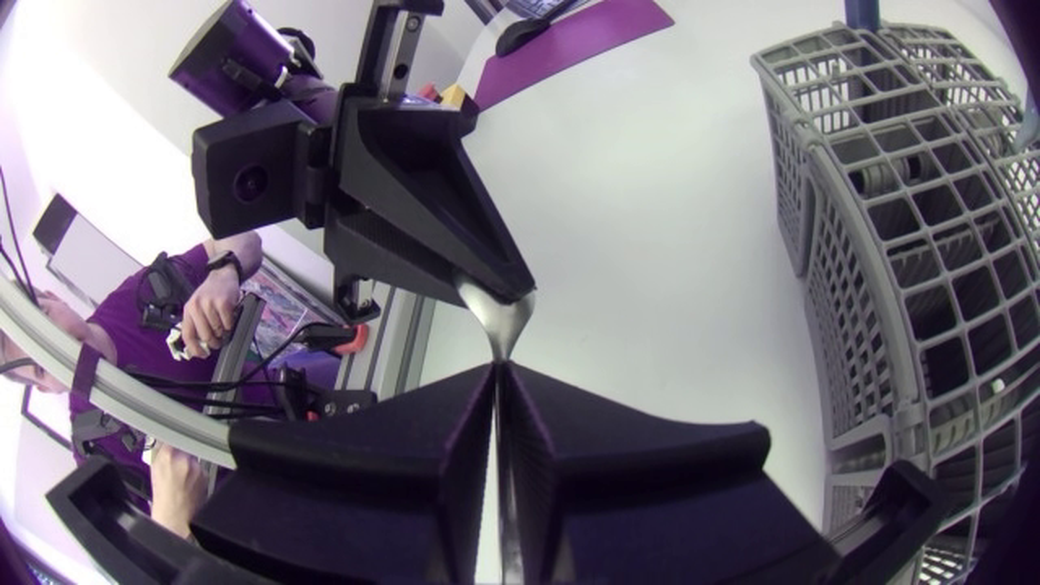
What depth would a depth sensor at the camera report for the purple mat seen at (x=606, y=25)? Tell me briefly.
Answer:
Around 47.1 cm.
